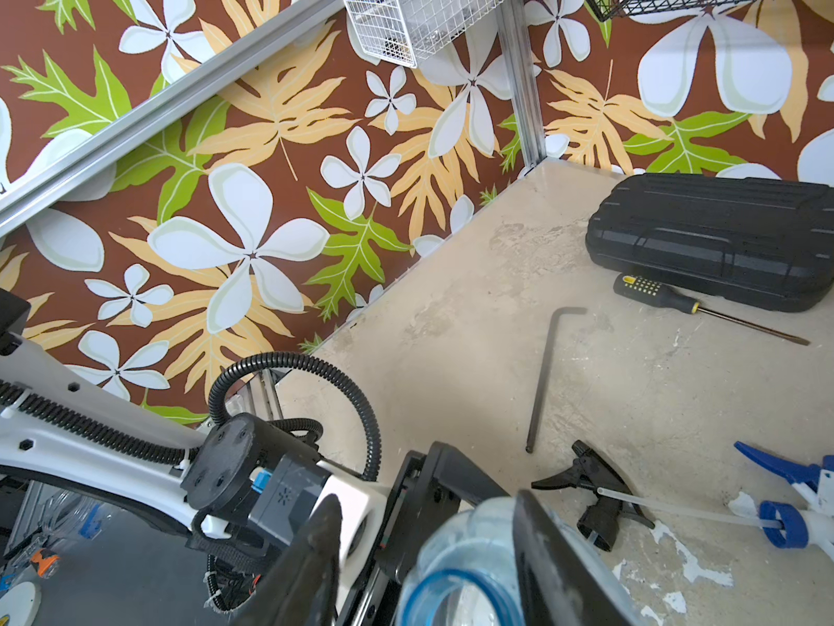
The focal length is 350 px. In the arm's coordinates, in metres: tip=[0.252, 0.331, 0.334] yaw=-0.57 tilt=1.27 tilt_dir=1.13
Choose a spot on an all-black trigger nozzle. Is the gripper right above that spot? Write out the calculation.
All-black trigger nozzle: at (603, 505)
Spot straight below the gripper: below the picture
Gap right in the picture ~ 0.058 m
Gap up in the picture ~ 0.086 m
Picture right, in the arm's axes = (cos(yaw), sin(yaw)) = (cos(-0.57), sin(-0.57)) = (0.842, -0.540)
Picture up, in the arm's axes = (-sin(yaw), cos(yaw)) = (0.540, 0.842)
Move = gap right * picture right + gap up * picture up = 0.058 * (0.842, -0.540) + 0.086 * (0.540, 0.842) = (0.095, 0.041) m
Target = tip + move = (0.252, 0.331) + (0.095, 0.041) = (0.347, 0.372) m
Distance to move = sqrt(0.095**2 + 0.041**2) = 0.103 m
Lined up (within 0.02 m)? 0.103 >= 0.02, so no
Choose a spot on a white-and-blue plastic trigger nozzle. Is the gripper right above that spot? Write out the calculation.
White-and-blue plastic trigger nozzle: at (818, 504)
Spot straight below the gripper: below the picture
Gap right in the picture ~ 0.214 m
Gap up in the picture ~ 0.070 m
Picture right, in the arm's axes = (cos(yaw), sin(yaw)) = (cos(-0.57), sin(-0.57)) = (0.842, -0.540)
Picture up, in the arm's axes = (-sin(yaw), cos(yaw)) = (0.540, 0.842)
Move = gap right * picture right + gap up * picture up = 0.214 * (0.842, -0.540) + 0.070 * (0.540, 0.842) = (0.218, -0.057) m
Target = tip + move = (0.252, 0.331) + (0.218, -0.057) = (0.470, 0.274) m
Distance to move = sqrt(0.218**2 + (-0.057)**2) = 0.225 m
Lined up (within 0.02 m)? 0.225 >= 0.02, so no
